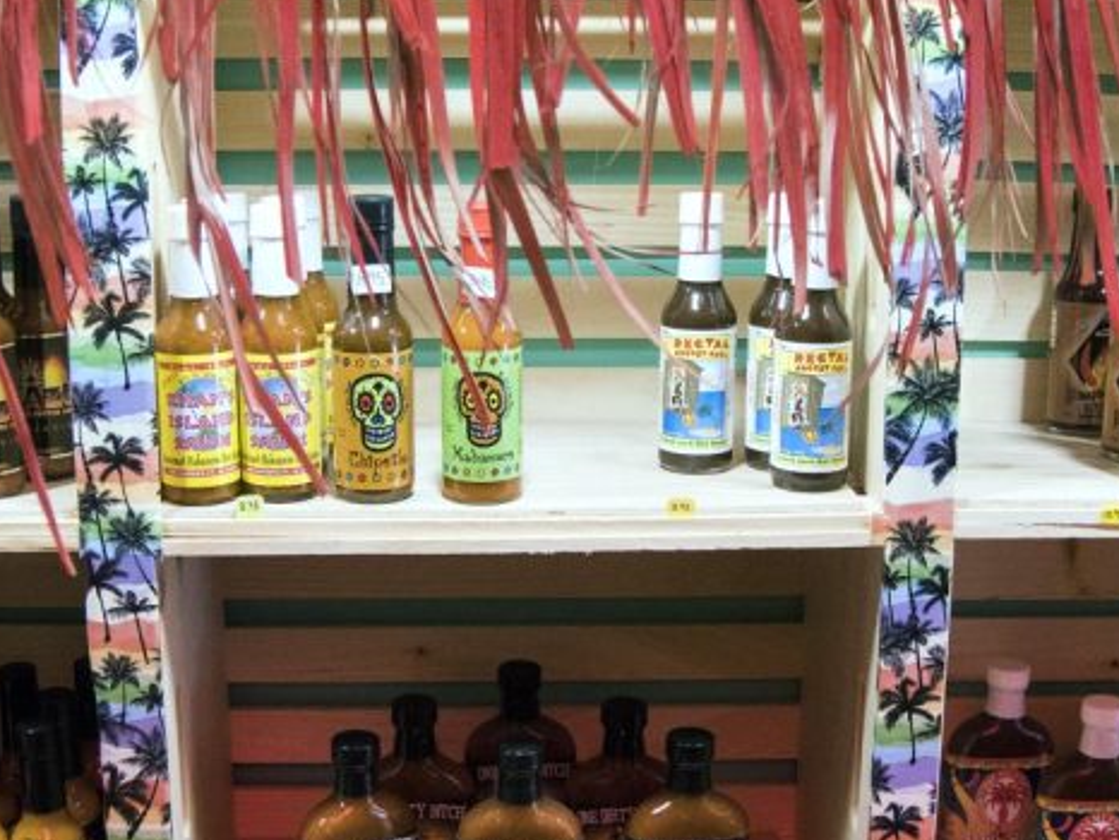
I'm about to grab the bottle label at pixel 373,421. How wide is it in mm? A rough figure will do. roughly 46 mm
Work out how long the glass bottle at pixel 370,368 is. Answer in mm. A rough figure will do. roughly 175 mm
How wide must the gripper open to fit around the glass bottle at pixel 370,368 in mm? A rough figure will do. roughly 46 mm
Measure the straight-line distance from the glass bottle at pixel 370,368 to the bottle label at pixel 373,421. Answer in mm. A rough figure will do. roughly 30 mm
